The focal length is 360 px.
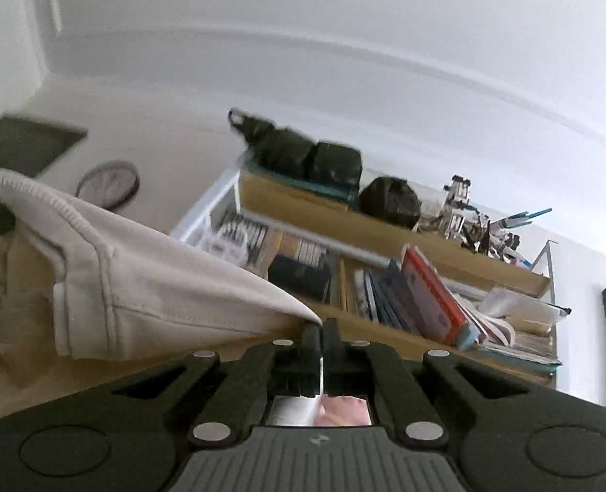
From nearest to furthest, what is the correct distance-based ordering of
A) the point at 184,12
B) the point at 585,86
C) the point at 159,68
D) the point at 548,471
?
the point at 548,471 < the point at 585,86 < the point at 184,12 < the point at 159,68

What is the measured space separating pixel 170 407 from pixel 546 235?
4.459ft

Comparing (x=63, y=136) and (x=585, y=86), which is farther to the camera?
(x=63, y=136)

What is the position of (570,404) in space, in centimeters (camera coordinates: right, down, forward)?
(5.3, 3.2, 5.3)

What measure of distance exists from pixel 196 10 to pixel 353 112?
72.3 cm

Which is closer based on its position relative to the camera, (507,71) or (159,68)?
(507,71)

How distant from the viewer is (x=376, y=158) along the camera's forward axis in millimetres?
1218

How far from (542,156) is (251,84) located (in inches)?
42.48

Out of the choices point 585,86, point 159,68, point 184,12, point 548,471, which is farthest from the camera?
point 159,68

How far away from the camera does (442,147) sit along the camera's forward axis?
3.732ft

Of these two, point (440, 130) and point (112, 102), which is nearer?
point (440, 130)

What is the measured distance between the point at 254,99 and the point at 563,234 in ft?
4.182

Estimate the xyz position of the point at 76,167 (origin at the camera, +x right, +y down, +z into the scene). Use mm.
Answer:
(-923, -312, 1238)

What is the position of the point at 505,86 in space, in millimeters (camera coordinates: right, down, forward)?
(628, -500, 924)

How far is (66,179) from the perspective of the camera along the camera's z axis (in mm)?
1201

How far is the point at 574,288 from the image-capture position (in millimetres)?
943

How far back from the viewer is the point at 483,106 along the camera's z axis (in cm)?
99.4

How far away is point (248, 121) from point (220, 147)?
365mm

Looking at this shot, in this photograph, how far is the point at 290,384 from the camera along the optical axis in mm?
96

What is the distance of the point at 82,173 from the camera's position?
1.213 metres

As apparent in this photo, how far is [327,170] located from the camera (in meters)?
0.926

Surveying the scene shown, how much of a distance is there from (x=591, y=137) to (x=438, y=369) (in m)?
1.278

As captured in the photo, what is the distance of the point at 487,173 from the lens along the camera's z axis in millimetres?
1108
